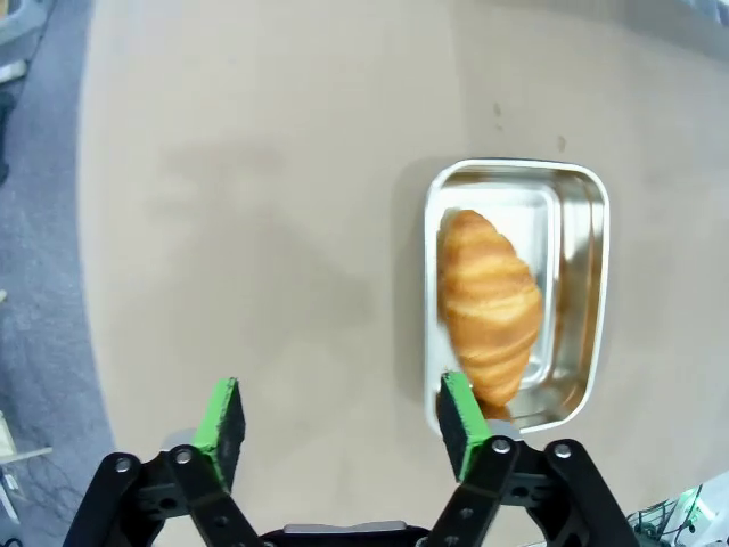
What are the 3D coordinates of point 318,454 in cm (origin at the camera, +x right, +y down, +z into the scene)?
(-3.1, 14.4, 32.6)

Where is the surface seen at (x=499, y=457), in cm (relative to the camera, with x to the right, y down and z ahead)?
(3.6, 4.4, 9.3)

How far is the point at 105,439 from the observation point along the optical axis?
4.253ft

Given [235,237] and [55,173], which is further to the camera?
[55,173]

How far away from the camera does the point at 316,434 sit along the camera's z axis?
0.322 metres

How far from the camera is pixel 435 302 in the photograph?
27.2 cm

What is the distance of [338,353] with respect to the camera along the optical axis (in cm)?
30.8

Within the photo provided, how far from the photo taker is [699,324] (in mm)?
323

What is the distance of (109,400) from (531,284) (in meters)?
0.350

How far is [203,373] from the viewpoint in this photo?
30.5 cm

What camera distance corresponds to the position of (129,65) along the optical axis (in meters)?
0.251

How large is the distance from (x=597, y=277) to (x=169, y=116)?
324 mm

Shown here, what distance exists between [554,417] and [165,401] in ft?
1.003

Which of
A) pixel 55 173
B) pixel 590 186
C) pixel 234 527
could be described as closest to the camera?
pixel 234 527

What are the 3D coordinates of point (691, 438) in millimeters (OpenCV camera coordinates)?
(411, 190, 358)

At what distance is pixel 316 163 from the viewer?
0.909 feet

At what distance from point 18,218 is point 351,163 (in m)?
1.465

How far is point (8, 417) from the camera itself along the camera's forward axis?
126.0 centimetres

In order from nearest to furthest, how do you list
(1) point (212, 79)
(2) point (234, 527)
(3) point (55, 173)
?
1. (2) point (234, 527)
2. (1) point (212, 79)
3. (3) point (55, 173)

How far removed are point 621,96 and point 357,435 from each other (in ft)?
1.192

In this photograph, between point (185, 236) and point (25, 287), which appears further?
point (25, 287)

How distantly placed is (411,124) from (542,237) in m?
0.128

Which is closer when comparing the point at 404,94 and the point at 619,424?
the point at 404,94
